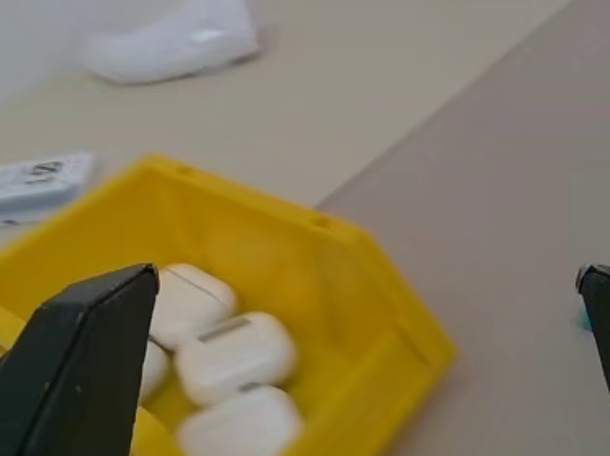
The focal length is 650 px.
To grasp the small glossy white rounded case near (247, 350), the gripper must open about 4.8 centimetres.
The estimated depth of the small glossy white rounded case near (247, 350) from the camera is 26.7 centimetres.
